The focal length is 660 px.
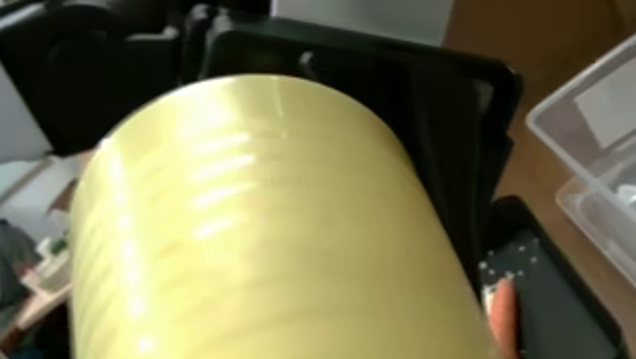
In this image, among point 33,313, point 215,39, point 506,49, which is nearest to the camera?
point 215,39

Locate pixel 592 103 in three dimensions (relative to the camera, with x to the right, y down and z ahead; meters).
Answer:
(0.260, -0.071, 0.628)

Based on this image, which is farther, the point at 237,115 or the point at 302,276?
the point at 237,115

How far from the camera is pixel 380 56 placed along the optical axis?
0.553 ft

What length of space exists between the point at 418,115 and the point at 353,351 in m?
0.095

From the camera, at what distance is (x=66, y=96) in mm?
266

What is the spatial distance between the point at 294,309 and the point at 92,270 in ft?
0.128

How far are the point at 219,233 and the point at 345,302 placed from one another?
0.82 inches

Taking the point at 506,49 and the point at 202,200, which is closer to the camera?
the point at 202,200

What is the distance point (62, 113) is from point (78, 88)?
0.015 meters

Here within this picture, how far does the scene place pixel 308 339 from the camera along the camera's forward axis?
0.077 metres

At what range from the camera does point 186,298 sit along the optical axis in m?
0.086

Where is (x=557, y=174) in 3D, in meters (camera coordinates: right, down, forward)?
(0.259, -0.005, 0.712)

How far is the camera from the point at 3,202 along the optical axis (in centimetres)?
287.0

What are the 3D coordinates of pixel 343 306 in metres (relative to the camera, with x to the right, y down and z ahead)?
(0.003, 0.016, 0.081)

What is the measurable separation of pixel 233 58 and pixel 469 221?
7.0 centimetres

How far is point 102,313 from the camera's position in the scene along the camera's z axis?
0.095 m

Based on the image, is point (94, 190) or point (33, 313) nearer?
point (94, 190)

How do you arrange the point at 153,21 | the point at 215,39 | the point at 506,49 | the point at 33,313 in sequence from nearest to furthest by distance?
the point at 215,39 → the point at 153,21 → the point at 506,49 → the point at 33,313

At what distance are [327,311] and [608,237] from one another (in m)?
0.563

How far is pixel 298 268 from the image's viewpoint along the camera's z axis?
0.085m

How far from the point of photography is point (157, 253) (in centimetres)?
9.4

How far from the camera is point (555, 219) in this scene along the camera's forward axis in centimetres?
65.3
